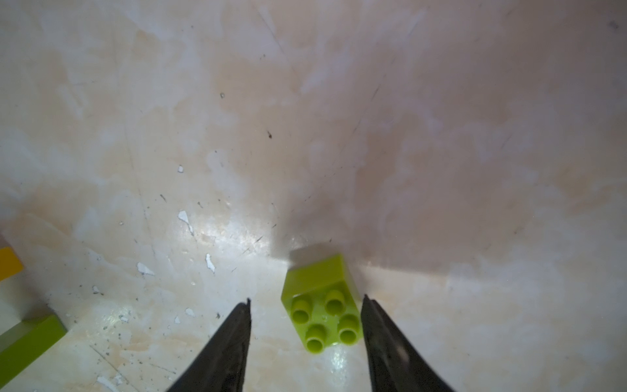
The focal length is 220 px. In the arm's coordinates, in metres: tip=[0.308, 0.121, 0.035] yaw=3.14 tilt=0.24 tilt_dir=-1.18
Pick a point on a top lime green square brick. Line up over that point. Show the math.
Top lime green square brick: at (318, 294)
Spot straight below the gripper: (307, 312)
Offset right in the image ≈ 0.004 m
Offset up in the image ≈ 0.007 m
Image right, in the arm's axes = (cos(yaw), sin(yaw)) = (cos(3.14), sin(3.14)) = (-1.000, 0.002)
Image up, in the arm's axes = (-sin(yaw), cos(yaw)) = (-0.002, -1.000)
Move = offset right × image right + offset up × image up = 0.004 × (-1.000, 0.002) + 0.007 × (-0.002, -1.000) = (-0.004, -0.007) m
Target = tip + move = (0.308, 0.121) + (-0.004, -0.007) = (0.304, 0.114) m
Distance to move = √((-0.004)² + (-0.007)²) = 0.008 m
Already lined up (within 0.02 m)? 0.008 < 0.02, so yes
